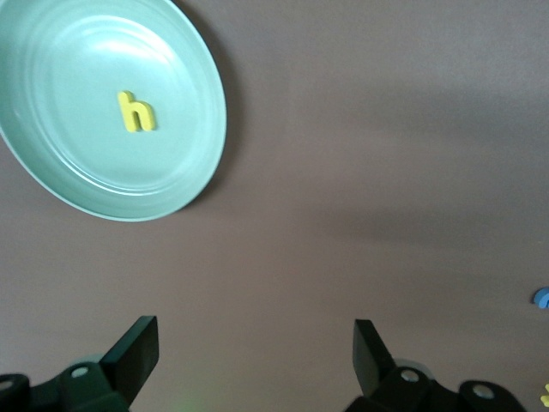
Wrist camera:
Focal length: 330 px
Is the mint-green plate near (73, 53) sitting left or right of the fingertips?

Left.

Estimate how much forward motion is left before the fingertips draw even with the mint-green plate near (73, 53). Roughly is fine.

0.12 meters.

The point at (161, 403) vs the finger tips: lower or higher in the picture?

Lower.

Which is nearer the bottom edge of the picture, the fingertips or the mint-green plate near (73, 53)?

The fingertips.

